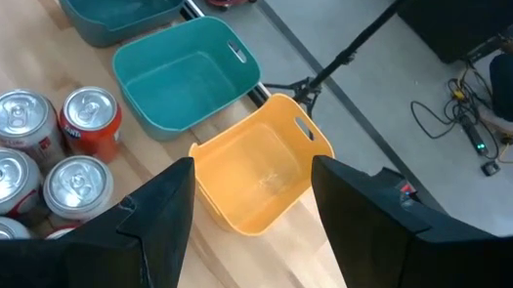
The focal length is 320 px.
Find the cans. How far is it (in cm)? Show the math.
Location: (48, 156)
Edges: (16, 148), (47, 99)
Apparent size = sqrt((47 - 16)^2 + (148 - 99)^2) = 58 px
Actual size: about 5.9 cm
Distance = focal length * actual size / apparent size = 320 * 5.9 / 58 = 32.6 cm
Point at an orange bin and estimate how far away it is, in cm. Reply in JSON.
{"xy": [262, 165], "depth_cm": 52.0}
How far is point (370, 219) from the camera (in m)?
0.072
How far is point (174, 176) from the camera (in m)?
0.088
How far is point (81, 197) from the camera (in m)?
0.308
